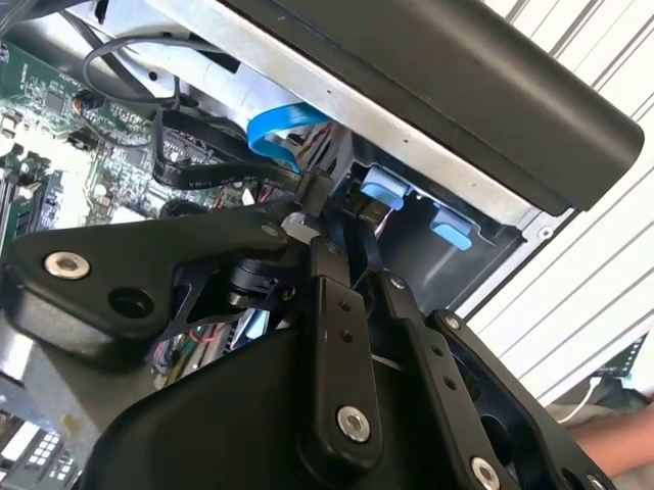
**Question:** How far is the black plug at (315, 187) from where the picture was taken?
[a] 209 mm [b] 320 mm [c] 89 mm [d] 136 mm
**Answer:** [d] 136 mm

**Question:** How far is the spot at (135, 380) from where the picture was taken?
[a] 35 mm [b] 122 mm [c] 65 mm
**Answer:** [c] 65 mm

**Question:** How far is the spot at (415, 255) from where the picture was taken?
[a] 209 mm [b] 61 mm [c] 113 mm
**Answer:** [a] 209 mm

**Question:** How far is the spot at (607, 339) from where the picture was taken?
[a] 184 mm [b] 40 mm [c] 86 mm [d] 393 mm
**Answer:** [d] 393 mm

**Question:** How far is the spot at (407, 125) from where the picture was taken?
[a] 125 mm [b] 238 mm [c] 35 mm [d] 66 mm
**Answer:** [a] 125 mm

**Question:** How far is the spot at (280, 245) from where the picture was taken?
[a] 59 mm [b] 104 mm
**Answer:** [b] 104 mm

